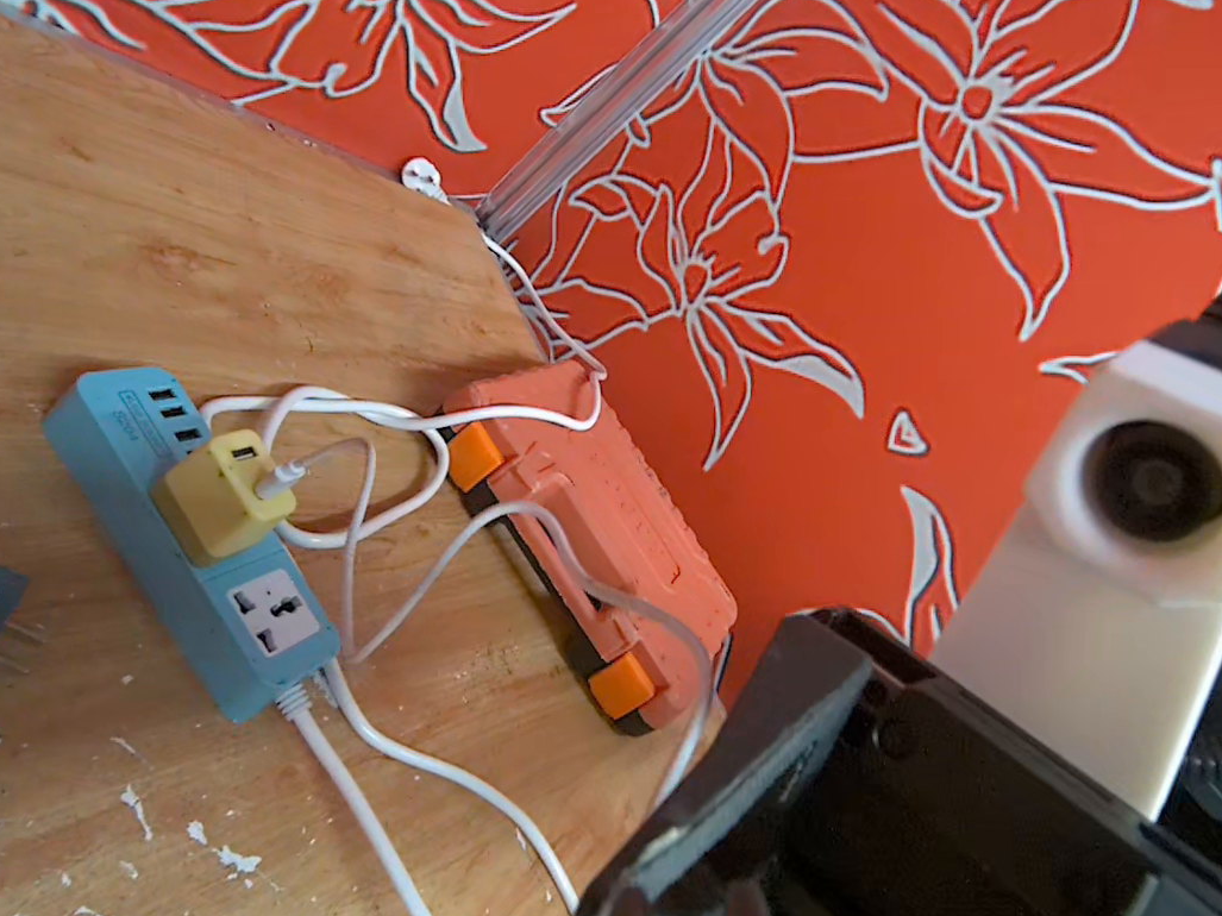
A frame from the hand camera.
Prompt: Starting from the middle of the photo, should the arm slide right or left to touch the blue power strip seen at (238,609)?
Response: Left.

Prompt: If this photo were printed on thin paper, held up to a light and viewed from the back, on which side would the blue power strip seen at (238,609) be: right or left?
Response: Right.

Prompt: Pushing the yellow charger seen at (214,510) from its right side in the image, would it travel toward the middle or the edge of the photo?
Response: The edge.

